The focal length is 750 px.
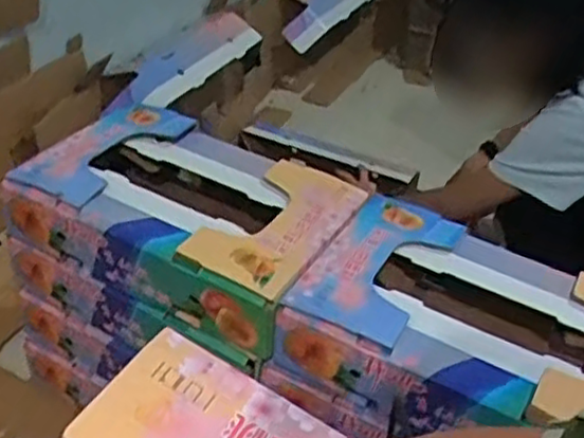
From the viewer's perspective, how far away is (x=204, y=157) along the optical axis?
3.464 feet

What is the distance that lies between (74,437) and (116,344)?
0.663 m

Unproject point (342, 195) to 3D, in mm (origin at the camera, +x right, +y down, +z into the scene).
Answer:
(66, -31, 984)

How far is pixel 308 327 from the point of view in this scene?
31.83 inches

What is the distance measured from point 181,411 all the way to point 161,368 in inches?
1.15

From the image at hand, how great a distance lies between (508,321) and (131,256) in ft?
1.586

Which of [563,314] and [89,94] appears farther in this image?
[89,94]

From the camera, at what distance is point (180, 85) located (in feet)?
5.228

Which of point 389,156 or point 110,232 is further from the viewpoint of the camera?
point 389,156

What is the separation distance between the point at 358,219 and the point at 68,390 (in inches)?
21.19

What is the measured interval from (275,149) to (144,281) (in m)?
0.910

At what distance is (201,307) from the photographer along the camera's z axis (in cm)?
89.1

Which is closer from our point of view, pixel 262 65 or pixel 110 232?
pixel 110 232

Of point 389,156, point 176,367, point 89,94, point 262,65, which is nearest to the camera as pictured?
point 176,367

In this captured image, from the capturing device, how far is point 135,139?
1.072 metres

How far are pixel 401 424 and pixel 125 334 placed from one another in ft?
1.271

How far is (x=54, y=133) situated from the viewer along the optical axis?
1.373 m

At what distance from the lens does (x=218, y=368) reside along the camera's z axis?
42.8 cm

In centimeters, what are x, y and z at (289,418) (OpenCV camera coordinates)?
(-0.1, 11.2, 42.1)

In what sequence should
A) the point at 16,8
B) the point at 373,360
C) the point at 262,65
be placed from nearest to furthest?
the point at 373,360
the point at 16,8
the point at 262,65

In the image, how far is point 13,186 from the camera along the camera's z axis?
95.5 cm

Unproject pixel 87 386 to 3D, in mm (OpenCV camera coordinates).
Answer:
(-303, 248, 1122)

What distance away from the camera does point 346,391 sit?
0.838 m
